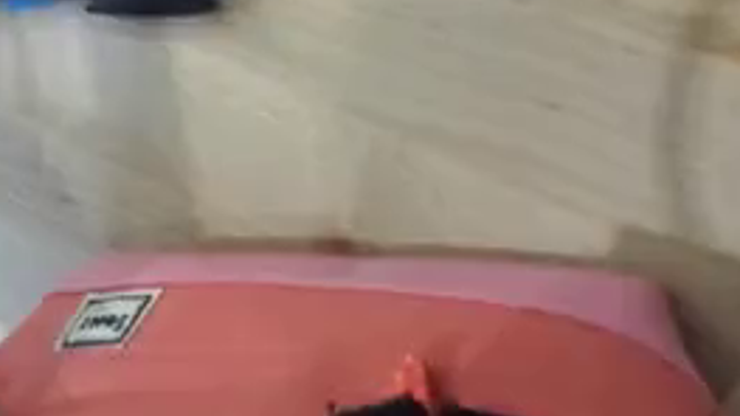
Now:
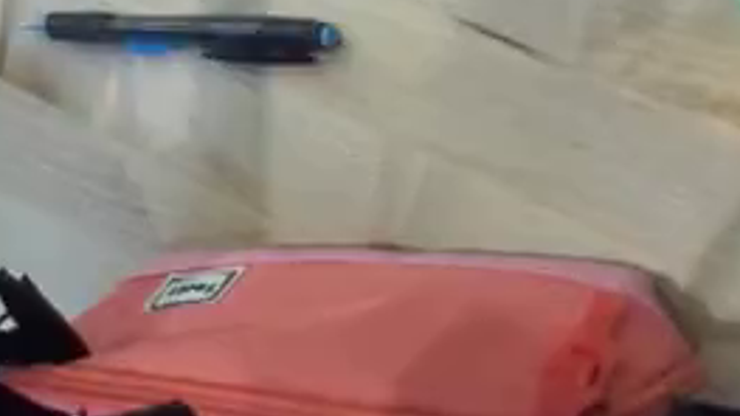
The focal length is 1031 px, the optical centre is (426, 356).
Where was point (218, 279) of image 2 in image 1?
[130, 309]
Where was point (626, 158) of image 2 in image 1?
[621, 123]
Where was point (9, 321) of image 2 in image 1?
out of view
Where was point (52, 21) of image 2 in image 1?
out of view
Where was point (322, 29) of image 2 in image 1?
out of view
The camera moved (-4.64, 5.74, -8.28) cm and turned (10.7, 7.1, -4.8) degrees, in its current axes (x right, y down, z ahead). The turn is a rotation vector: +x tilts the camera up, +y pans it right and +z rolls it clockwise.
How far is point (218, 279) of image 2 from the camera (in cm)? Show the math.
Same point in image 1: (130, 309)
Lens distortion: small
With the camera's turn undone = (130, 309) rotated by (-10.7, -7.1, 4.8) degrees = (-20, 473)
Parallax in x = -20 - 218 = -238 px
Pixels from centre = -20 - 426 = -446 px
Depth = (focal length * move right - pixels from centre * move ahead) / parallax = (1031 * (-4.64) - (-446) * (-8.28)) / (-238) = (-4783.84 - 3692.88) / (-238) = -8476.72 / (-238) = 35.6 cm
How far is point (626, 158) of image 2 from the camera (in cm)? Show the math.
Same point in image 1: (621, 123)
Lens distortion: small
With the camera's turn undone = (621, 123) rotated by (-10.7, -7.1, 4.8) degrees = (498, 333)
Parallax in y = 333 - 158 = 175 px
Pixels from centre = 333 - 356 = -23 px
Depth = (focal length * move down - pixels from centre * move ahead) / parallax = (1031 * 5.74 - (-23) * (-8.28)) / 175 = (5917.94 - 190.44) / 175 = 5727.5 / 175 = 32.7 cm
